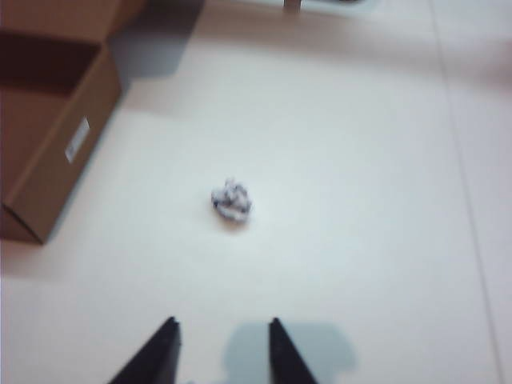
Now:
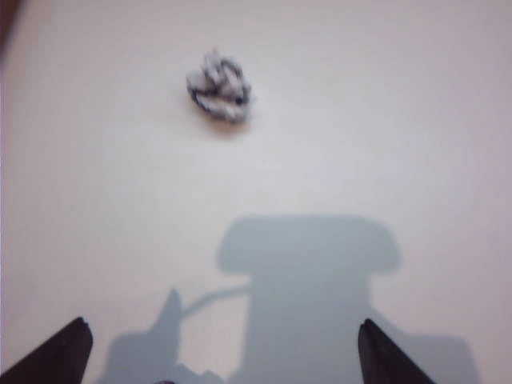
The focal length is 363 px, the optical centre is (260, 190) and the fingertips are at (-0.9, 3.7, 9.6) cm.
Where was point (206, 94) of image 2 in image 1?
[223, 204]
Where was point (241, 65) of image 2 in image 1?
[247, 189]
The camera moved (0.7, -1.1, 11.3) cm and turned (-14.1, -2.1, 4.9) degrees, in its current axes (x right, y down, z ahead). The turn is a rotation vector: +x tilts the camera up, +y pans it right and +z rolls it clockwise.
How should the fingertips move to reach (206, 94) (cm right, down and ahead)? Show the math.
In image 1: (223, 204)
Lens distortion: small
Corrected for the turn = (223, 204) rotated by (14.1, 2.1, -4.9) degrees = (233, 116)
Disparity in x = 233 − 206 = 27 px
Pixels from centre = 233 − 260 = -27 px
Depth = (focal length × move right − pixels from centre × move ahead) / disparity = (363 × 0.7 − (-27) × 11.3) / 27 = (254.1 − (-305.1)) / 27 = 559.2 / 27 = 20.7 cm
Right of the camera = (x − centre x) × depth / focal length = (206 − 260) × 20.7 / 363 = -3.1 cm
Down from the camera = (y − centre y) × depth / focal length = (94 − 190) × 20.7 / 363 = -5.5 cm
From the fingertips = (right, down, depth) − fingertips = (-3.1, -5.5, 20.7) − (-0.9, 3.7, 9.6) = (-2.2, -9.2, 11.1) cm
If I closed now, would that point be between the fingertips? no
